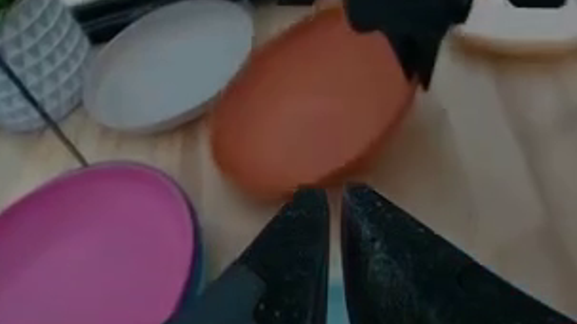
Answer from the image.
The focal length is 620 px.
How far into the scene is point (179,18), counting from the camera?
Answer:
68.0 cm
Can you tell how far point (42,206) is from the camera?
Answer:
43.1 cm
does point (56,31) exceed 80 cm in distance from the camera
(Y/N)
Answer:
N
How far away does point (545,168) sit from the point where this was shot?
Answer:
42.6 cm
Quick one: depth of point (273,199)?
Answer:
47.4 cm
